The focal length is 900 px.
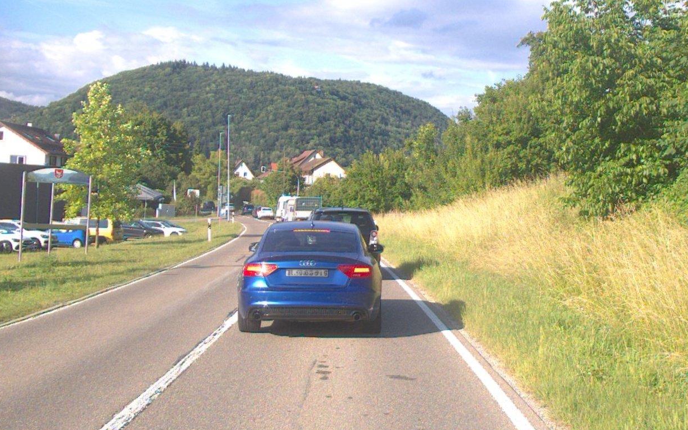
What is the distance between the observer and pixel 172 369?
886 cm

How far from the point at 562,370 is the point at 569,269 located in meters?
6.32

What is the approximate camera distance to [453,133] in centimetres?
5079

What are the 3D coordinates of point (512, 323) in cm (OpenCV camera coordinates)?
(210, 129, 1116)

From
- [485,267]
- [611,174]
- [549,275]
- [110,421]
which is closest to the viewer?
[110,421]

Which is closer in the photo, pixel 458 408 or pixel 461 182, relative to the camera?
pixel 458 408

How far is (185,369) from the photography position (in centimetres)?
887

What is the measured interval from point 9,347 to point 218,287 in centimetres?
806

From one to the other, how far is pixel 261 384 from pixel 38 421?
205cm

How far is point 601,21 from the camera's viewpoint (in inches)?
811

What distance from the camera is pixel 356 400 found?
7.40 metres

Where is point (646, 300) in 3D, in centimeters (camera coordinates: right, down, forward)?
(360, 97, 1055)

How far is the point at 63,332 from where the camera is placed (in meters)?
11.4

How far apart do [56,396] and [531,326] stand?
18.3 ft

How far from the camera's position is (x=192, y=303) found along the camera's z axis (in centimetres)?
1511

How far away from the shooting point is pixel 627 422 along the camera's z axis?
20.0 feet

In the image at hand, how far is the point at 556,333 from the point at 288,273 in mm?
3136

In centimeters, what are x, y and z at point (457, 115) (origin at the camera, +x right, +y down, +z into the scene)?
(645, -541, 5115)

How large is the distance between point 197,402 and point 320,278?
147 inches

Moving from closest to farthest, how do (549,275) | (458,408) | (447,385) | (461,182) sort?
(458,408), (447,385), (549,275), (461,182)

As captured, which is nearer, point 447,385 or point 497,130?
point 447,385

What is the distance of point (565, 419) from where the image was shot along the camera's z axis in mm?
6752

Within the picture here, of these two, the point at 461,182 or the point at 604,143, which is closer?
the point at 604,143
